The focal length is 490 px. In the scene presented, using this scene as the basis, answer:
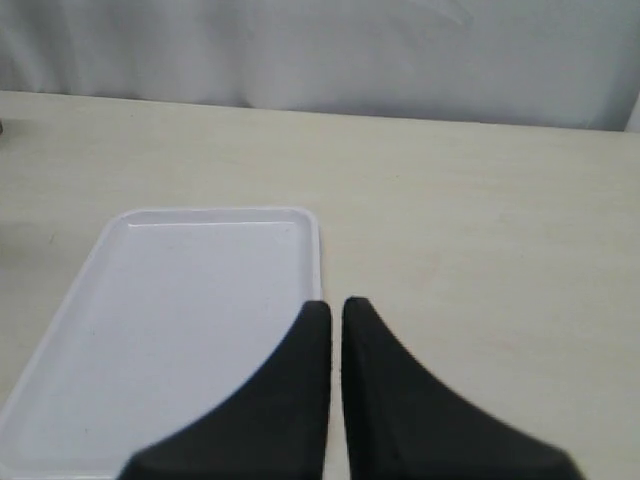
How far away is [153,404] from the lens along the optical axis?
318 millimetres

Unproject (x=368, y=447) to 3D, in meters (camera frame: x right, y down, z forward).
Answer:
(0.007, 0.031, 0.068)

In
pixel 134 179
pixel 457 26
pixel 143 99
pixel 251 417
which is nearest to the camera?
pixel 251 417

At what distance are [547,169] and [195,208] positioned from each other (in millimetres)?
399

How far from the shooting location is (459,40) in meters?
0.64

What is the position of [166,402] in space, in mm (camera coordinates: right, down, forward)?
(-98, 117, 319)

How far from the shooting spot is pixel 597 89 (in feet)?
2.10

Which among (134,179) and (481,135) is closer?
(134,179)

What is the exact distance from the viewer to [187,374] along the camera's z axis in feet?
1.10

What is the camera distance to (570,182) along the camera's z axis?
550 mm

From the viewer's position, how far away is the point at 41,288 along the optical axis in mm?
405

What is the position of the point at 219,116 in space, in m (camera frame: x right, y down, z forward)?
(-0.138, -0.145, 0.687)

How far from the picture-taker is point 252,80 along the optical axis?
704mm

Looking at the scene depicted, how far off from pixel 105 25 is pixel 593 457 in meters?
0.73

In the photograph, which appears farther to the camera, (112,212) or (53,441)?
(112,212)

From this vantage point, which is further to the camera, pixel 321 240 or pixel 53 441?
pixel 321 240

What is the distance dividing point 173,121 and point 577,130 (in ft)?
1.78

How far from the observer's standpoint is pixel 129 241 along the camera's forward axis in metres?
0.45

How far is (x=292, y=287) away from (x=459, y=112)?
16.23 inches

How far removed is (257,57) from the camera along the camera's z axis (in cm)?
68.4

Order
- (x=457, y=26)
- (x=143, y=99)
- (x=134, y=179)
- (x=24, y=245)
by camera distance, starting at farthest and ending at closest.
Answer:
(x=143, y=99) > (x=457, y=26) > (x=134, y=179) > (x=24, y=245)

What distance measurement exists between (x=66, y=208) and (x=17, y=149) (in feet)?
0.54

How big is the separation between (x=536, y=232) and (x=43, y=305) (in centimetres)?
43.4
